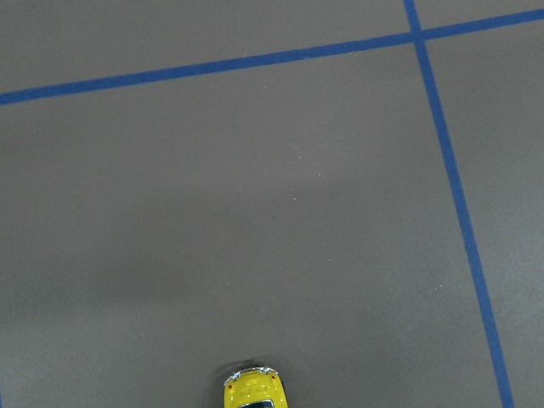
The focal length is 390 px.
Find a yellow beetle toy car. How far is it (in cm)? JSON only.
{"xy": [256, 387], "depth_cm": 29.3}
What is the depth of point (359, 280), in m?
0.326
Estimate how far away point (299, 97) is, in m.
0.337
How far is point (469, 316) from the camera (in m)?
0.327
